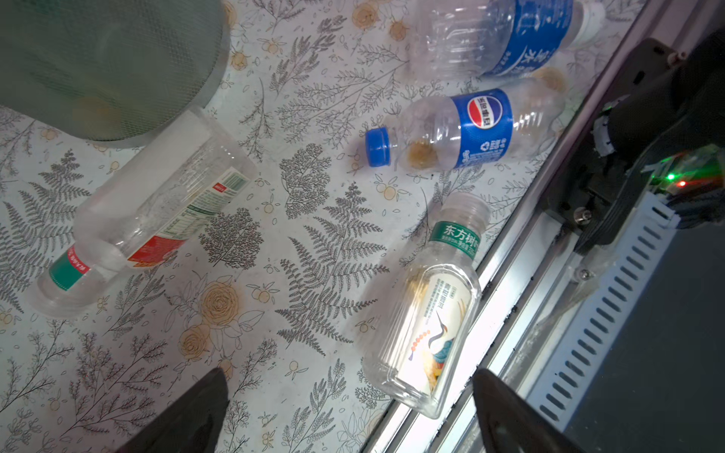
fingertip-to-blue-capped bottle at pixel (494, 125) displacement (meters; count right and down and forward as positive) = [0.11, -0.07, 0.16]
gripper move toward the white-capped bottle at pixel (162, 197) (meters; count right and down and forward as positive) = [-0.15, -0.02, 0.13]
